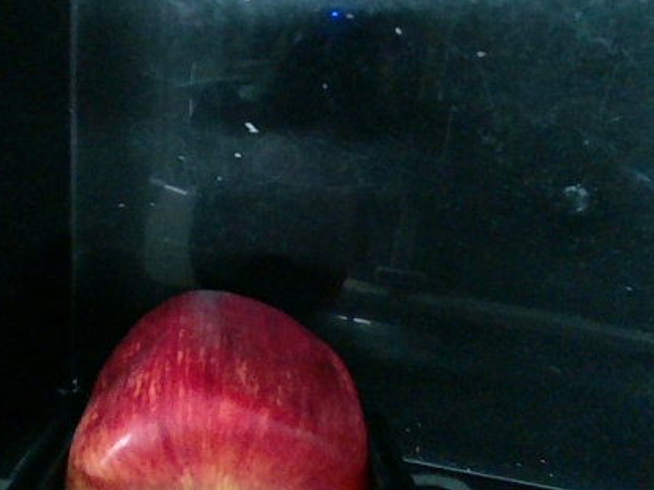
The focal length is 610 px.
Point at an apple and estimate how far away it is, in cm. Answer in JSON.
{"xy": [216, 445], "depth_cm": 11.7}
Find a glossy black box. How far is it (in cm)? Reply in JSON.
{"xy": [509, 137], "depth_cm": 17.1}
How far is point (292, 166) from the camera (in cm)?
18.3
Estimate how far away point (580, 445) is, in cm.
20.9
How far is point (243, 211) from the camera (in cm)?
19.1
